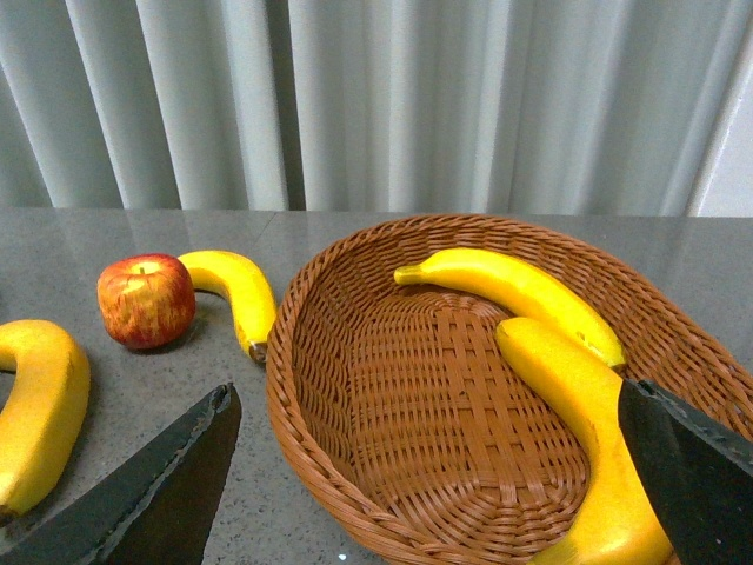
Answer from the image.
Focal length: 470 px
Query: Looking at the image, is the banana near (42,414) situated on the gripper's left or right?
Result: left
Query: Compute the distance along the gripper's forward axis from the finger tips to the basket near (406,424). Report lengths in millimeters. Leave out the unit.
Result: 129
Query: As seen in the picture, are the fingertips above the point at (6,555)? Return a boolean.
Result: true
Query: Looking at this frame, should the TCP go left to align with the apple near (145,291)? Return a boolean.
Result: true
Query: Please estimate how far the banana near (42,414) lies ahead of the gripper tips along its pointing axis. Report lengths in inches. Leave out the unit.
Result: 4.5
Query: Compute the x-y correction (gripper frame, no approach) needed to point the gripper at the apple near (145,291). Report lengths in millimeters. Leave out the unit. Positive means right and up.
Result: [-177, -101]
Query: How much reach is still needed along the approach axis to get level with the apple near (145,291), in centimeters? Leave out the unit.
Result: 21.4
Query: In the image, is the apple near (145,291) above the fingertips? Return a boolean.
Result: true
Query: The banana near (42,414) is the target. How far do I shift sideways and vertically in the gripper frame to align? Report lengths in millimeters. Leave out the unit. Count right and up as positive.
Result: [-198, -124]
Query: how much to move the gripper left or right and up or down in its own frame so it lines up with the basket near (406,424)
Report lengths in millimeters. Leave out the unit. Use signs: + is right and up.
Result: [9, -144]
